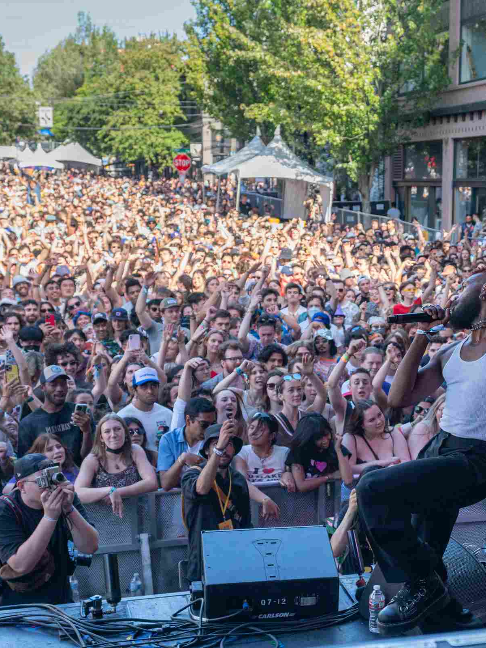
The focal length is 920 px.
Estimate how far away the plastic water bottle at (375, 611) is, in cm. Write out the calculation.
Edge pixels: (377, 584), (376, 633)
Real span ≈ 24.0 cm
Apparent span = sqrt((377 - 376)^2 + (633 - 584)^2) = 49 px
Distance from the camera = focal length * real span / apparent span = 920 * 24.0 / 49 = 450.6 cm
